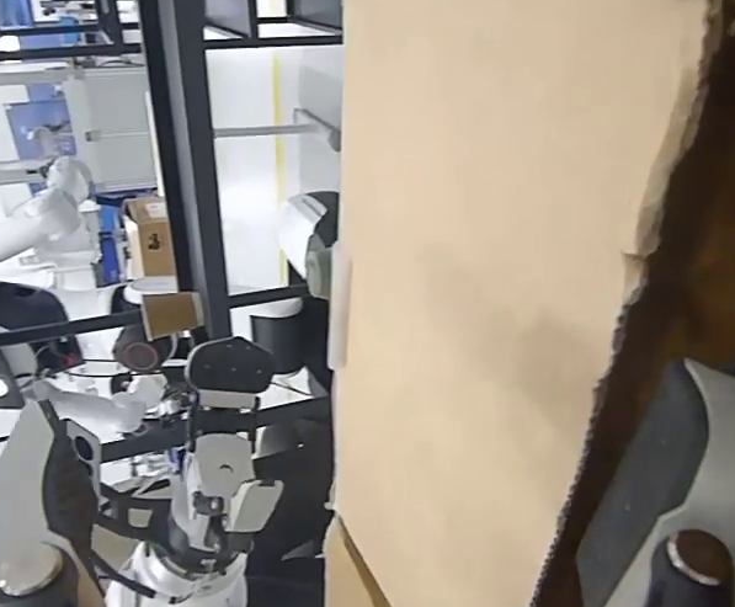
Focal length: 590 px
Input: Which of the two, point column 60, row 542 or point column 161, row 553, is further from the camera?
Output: Point column 161, row 553.
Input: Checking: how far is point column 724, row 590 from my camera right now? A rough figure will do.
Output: 7 cm.
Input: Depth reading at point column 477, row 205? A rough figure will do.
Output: 13 cm.
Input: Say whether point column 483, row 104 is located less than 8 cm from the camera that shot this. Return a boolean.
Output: False
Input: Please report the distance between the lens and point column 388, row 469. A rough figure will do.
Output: 19 cm.
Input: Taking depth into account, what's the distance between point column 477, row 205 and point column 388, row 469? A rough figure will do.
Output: 10 cm.
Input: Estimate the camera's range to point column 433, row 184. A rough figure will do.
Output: 14 cm.
